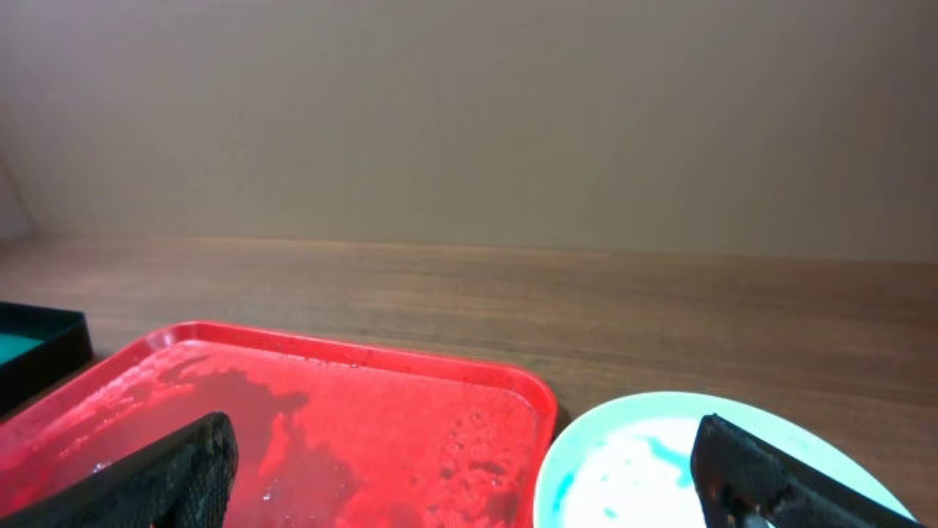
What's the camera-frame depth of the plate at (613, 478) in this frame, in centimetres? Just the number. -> 29
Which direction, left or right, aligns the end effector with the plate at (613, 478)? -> right
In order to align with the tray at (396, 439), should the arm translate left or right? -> left
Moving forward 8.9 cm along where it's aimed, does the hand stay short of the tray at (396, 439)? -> yes
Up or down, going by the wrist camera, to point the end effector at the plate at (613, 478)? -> down
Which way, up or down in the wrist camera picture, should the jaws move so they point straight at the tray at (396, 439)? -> down
